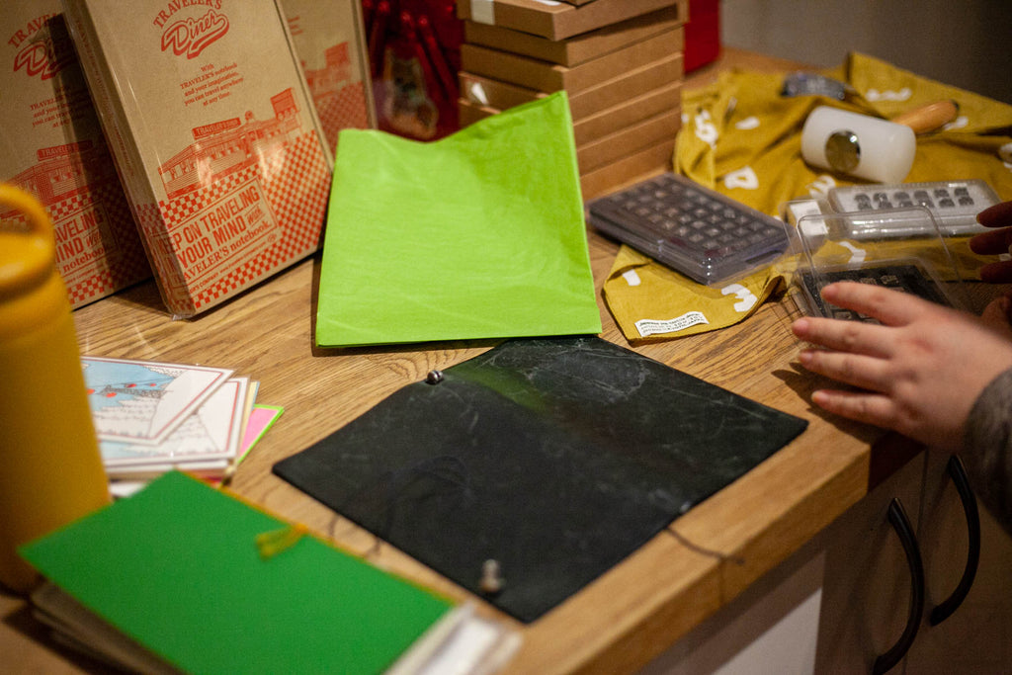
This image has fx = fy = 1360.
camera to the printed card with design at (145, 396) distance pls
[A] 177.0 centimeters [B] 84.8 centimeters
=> B
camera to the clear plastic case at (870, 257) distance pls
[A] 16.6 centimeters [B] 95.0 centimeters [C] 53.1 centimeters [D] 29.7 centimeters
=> B
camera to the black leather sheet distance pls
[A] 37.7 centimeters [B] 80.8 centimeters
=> B
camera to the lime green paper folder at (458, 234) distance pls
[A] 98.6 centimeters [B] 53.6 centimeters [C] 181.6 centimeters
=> A
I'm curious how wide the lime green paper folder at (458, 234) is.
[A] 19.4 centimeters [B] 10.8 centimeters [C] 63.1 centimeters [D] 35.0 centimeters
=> A
